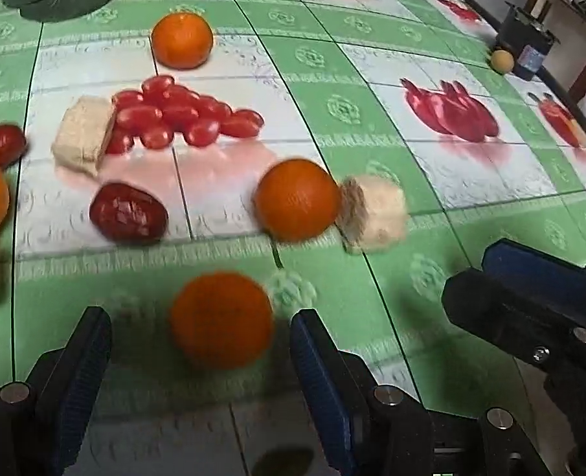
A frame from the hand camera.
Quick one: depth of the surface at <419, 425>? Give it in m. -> around 0.074 m
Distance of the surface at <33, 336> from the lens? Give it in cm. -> around 10.7 cm
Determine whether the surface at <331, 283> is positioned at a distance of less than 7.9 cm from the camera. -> no
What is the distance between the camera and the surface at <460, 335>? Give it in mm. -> around 158 mm
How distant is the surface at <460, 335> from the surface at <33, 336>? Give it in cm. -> around 16.5 cm
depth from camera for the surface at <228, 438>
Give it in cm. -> around 11.1 cm
